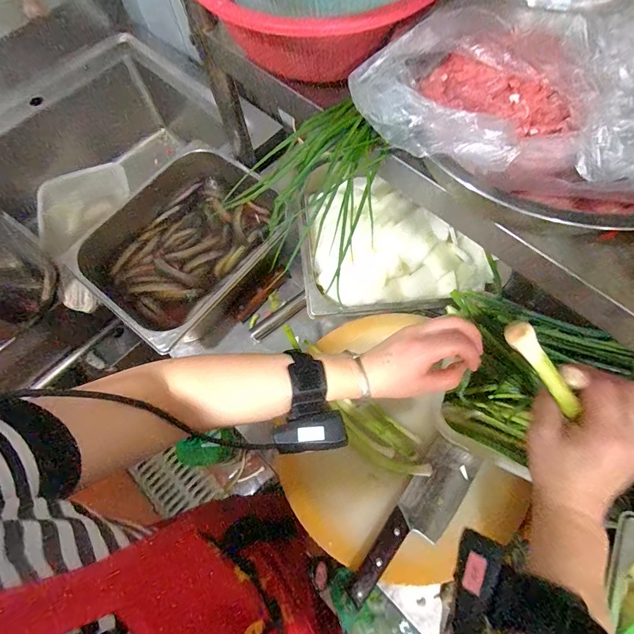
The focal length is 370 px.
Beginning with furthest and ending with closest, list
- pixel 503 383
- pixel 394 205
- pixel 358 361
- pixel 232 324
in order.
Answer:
1. pixel 232 324
2. pixel 394 205
3. pixel 503 383
4. pixel 358 361

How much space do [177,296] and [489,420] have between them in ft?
1.69

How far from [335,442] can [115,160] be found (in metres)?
1.03

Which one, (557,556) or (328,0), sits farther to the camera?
(328,0)

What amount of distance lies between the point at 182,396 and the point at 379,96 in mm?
295

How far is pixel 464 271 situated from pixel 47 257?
67.3 centimetres

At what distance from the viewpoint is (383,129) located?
0.28 meters

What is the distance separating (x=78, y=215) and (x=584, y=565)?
1257 millimetres

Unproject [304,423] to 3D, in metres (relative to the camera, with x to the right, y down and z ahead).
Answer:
(-0.013, 0.103, 0.358)

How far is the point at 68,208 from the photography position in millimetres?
1020

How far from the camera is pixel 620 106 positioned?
0.29 metres

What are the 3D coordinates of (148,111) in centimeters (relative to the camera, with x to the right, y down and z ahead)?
(-47.6, -58.0, 104.6)

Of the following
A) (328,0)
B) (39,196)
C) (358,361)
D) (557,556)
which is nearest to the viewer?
(557,556)

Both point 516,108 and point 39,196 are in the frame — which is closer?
point 516,108

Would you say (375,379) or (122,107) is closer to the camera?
(375,379)

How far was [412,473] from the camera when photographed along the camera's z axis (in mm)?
503

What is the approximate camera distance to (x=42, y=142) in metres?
0.91

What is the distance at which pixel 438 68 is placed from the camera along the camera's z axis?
32.8 cm

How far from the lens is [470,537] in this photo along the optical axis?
29.6 centimetres

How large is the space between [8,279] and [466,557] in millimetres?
733

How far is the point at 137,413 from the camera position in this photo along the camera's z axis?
29.8 cm

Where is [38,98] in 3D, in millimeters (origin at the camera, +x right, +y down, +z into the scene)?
(-654, -514, 870)

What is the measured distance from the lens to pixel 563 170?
0.28 m
